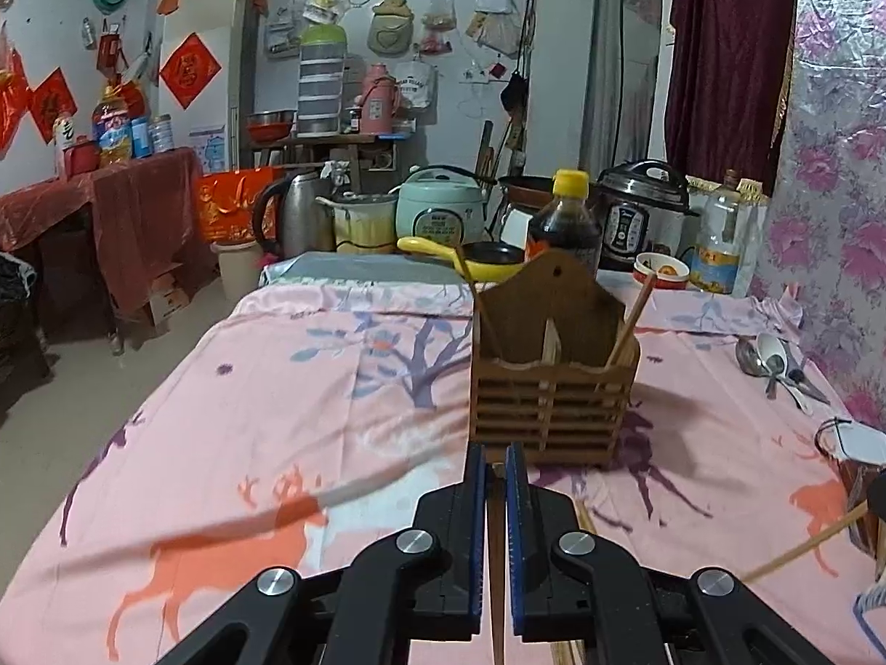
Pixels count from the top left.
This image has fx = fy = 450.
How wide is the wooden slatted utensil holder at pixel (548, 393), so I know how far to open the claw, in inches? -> around 5.7 in
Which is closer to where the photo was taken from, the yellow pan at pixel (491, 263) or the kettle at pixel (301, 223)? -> the yellow pan
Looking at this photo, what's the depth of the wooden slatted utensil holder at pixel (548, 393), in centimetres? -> around 38.5 cm
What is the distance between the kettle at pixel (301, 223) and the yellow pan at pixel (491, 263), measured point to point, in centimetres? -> around 50.1 cm
